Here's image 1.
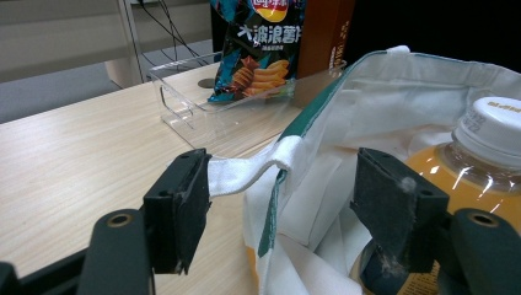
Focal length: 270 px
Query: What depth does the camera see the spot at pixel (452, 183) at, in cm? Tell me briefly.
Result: Somewhere near 12.0 cm.
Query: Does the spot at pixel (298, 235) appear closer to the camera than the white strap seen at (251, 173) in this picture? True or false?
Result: false
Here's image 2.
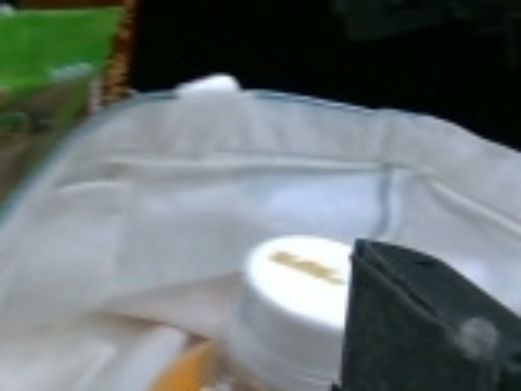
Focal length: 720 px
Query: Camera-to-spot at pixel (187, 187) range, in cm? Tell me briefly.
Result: Roughly 29.1 cm.
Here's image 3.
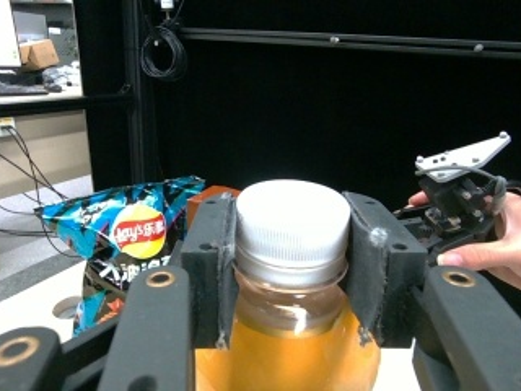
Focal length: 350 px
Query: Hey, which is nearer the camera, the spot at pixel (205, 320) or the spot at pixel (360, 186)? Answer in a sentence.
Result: I'd say the spot at pixel (205, 320).
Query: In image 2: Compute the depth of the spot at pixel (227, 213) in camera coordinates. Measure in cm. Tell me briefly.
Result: Estimated at 30.7 cm.
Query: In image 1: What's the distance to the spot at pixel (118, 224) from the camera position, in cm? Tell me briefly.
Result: About 6.4 cm from the camera.
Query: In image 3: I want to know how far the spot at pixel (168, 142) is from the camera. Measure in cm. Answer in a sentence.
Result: It's about 147.0 cm away.
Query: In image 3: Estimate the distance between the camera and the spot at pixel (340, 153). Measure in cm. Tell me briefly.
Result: About 115.4 cm from the camera.
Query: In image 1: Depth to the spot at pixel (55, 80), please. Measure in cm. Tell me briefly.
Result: Around 199.5 cm.
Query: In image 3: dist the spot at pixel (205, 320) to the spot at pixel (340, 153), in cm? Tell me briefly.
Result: Estimated: 112.4 cm.
